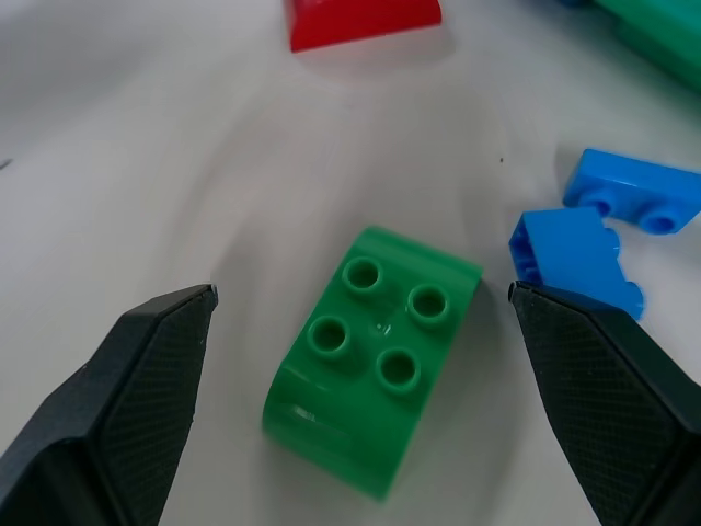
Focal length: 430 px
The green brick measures 3.0 cm across.
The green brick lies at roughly 8.5 cm from the camera.
